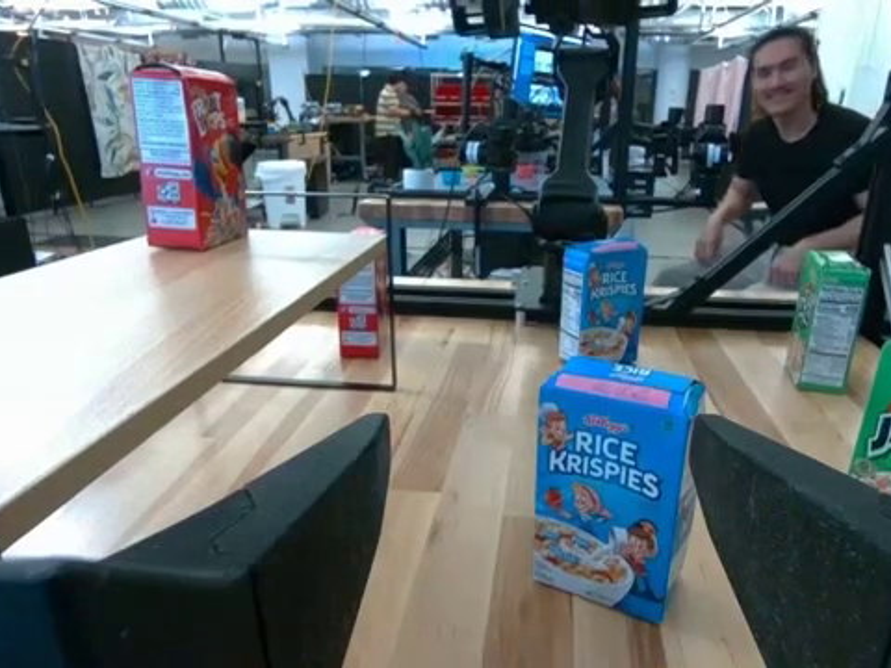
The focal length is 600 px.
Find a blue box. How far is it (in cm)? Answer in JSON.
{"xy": [617, 487], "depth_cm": 29.2}
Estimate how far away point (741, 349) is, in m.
0.68
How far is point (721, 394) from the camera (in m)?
0.57
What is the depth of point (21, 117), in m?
3.82
